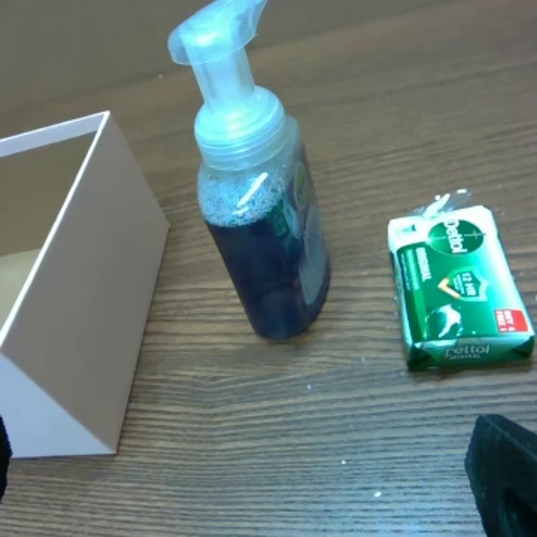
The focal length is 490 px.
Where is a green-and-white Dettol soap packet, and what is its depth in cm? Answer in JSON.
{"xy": [466, 321], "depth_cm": 22.3}
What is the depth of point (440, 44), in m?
0.460
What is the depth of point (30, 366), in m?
0.205
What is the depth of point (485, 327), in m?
0.219
